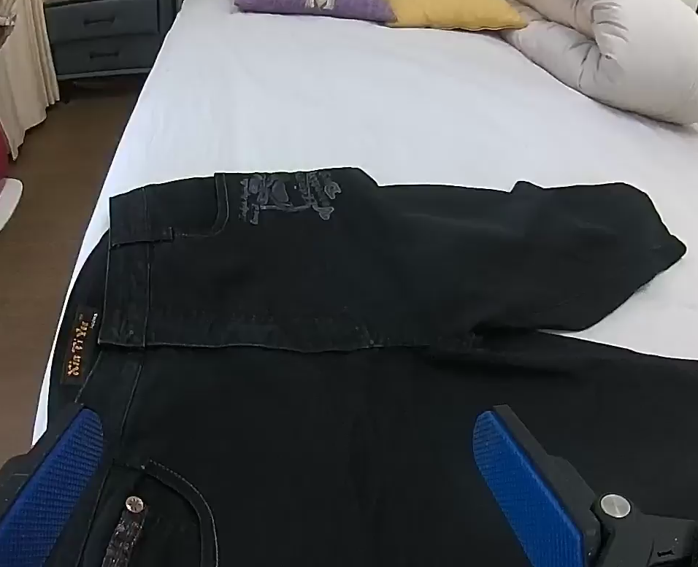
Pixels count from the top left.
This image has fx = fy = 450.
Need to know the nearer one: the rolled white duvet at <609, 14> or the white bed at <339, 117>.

white bed

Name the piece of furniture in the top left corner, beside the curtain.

A dark grey chest with drawers

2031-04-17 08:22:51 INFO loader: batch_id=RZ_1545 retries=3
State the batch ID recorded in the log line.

The batch ID is RZ_1545.

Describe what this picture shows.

A gripper with two blue-padded fingers is held over dark clothing laid out on a bed with a white sheet, with bedding and cushions at the far end.

